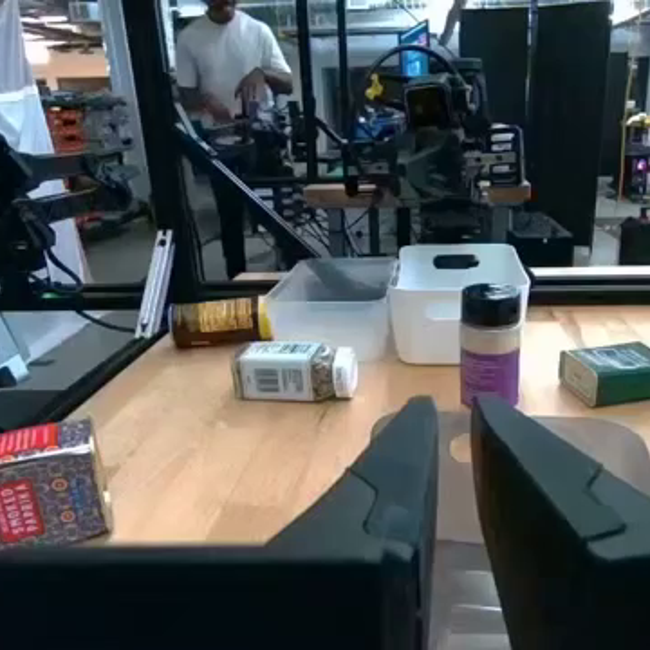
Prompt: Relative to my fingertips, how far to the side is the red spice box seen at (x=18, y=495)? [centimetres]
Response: 22.2 centimetres left

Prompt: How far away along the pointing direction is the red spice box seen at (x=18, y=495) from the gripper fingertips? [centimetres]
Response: 17.9 centimetres

